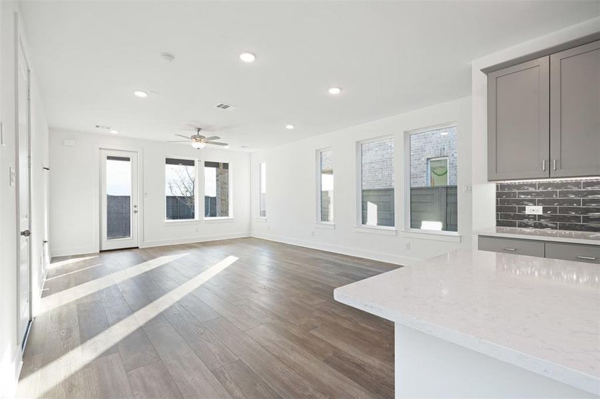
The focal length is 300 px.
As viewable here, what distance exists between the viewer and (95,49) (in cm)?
287

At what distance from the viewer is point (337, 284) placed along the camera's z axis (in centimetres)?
396

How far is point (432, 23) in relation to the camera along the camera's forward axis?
2.50m

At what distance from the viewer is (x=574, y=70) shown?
244cm

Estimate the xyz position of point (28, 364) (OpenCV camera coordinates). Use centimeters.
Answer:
(-196, 120, 215)

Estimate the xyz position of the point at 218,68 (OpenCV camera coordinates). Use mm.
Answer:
(-911, -1456, 3297)

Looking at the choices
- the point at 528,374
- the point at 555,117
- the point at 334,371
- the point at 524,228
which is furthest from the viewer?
the point at 524,228

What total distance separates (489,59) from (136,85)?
407cm

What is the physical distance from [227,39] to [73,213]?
18.2 feet

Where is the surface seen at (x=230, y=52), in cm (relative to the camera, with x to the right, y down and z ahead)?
(-69, -147, 295)

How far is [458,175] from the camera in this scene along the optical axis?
4359 millimetres

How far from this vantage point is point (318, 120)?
5414 millimetres

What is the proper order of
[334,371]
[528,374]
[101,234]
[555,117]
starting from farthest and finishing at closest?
[101,234], [555,117], [334,371], [528,374]

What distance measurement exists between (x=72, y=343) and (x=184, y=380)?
1234 mm

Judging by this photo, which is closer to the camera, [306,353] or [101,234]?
[306,353]

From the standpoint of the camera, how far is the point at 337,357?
7.22 feet

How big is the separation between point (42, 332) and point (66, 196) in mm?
4378

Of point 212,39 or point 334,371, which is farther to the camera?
point 212,39

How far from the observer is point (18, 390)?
187 cm

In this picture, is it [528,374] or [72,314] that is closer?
[528,374]

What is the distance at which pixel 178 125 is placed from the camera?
5.73 meters

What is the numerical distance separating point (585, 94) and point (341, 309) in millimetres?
2837

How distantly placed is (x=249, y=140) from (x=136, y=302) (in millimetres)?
4635
